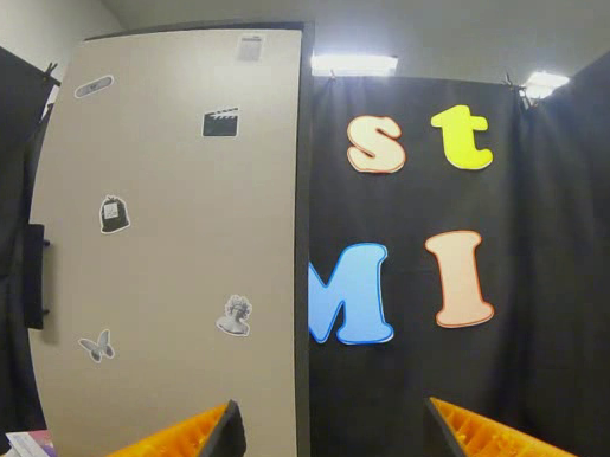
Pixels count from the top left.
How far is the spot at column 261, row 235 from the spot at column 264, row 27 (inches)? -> About 13.3 inches, straight-line.
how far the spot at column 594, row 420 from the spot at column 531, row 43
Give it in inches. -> They're about 101.7 inches apart.
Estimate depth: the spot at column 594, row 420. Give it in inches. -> The depth is 23.2 inches.
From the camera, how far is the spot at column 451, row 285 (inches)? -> The spot at column 451, row 285 sits about 37.5 inches away.
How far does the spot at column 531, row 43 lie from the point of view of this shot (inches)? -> That's 78.2 inches.
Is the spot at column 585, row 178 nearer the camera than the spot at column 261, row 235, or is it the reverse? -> Going with the spot at column 261, row 235.
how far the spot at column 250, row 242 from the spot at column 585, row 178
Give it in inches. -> Straight line: 36.4 inches.
